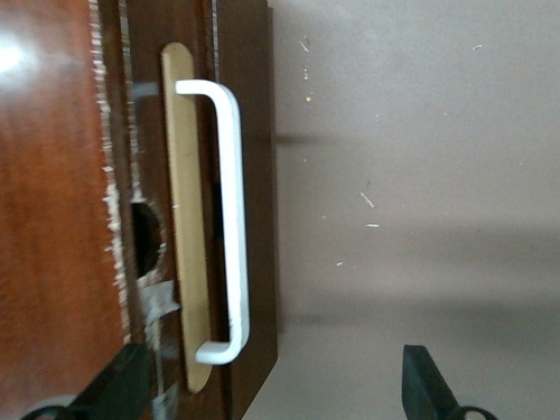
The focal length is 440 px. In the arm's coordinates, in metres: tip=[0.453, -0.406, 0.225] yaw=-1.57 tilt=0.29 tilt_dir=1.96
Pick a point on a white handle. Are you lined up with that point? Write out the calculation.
White handle: pixel (231, 221)
Spot straight below the gripper: (360, 213)
Error right in the image ≈ -0.048 m
Error up in the image ≈ 0.032 m
Image right, in the arm's axes = (cos(yaw), sin(yaw)) = (cos(-1.57), sin(-1.57)) = (0.001, -1.000)
Image up, in the arm's axes = (-sin(yaw), cos(yaw)) = (1.000, 0.001)
Move = error right · image right + error up · image up = -0.048 · (0.001, -1.000) + 0.032 · (1.000, 0.001) = (0.032, 0.048) m
New position = tip + move = (0.453, -0.406) + (0.032, 0.048) = (0.485, -0.358) m
Length of the move = √(0.032² + 0.048²) = 0.058 m
Lined up (within 0.02 m)? 0.058 ≥ 0.02, so no
